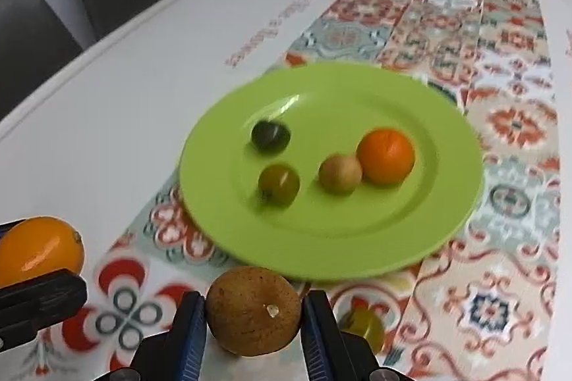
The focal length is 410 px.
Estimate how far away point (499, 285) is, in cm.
20.8
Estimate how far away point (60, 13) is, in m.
0.905
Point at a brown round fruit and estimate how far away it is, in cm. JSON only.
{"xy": [254, 319], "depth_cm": 10.6}
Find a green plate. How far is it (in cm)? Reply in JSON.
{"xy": [333, 240], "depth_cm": 23.7}
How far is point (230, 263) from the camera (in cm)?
25.4
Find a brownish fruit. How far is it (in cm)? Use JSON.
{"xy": [340, 173], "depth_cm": 25.6}
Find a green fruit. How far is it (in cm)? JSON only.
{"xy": [279, 183], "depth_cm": 25.9}
